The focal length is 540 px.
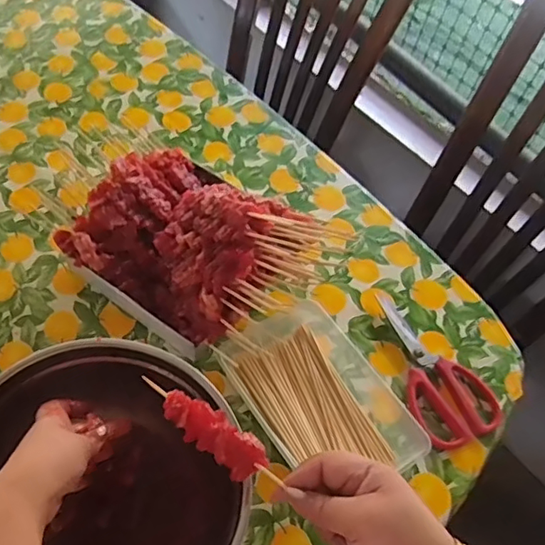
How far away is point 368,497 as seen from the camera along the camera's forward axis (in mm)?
372

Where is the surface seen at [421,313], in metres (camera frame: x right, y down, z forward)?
(0.195, 0.062, 0.768)

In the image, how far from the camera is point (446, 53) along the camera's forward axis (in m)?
1.296

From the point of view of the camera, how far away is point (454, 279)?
81.1cm

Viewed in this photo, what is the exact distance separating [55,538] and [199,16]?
1.452 meters

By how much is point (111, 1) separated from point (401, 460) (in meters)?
0.964

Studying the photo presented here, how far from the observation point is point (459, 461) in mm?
657

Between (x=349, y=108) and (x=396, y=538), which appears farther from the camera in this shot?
(x=349, y=108)

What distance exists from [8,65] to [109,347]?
2.170 ft

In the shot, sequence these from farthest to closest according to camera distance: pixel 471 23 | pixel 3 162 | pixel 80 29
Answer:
pixel 471 23 → pixel 80 29 → pixel 3 162

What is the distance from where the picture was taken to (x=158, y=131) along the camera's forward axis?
2.917 ft

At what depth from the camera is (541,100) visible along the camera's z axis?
1.083 m

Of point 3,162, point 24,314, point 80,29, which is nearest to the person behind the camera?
point 24,314

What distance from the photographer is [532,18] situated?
96.1cm

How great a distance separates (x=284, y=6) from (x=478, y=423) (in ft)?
3.250

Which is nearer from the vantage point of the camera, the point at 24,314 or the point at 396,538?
the point at 396,538

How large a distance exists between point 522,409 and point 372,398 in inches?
33.58

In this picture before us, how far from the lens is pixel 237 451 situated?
1.347 ft

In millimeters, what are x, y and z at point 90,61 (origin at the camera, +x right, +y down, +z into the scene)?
(-324, -363, 966)

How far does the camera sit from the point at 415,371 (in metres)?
0.706

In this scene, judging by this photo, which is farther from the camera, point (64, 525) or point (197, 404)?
point (64, 525)

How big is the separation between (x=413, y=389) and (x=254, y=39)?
964 mm

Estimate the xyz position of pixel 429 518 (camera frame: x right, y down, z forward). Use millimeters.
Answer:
(104, 169, 366)
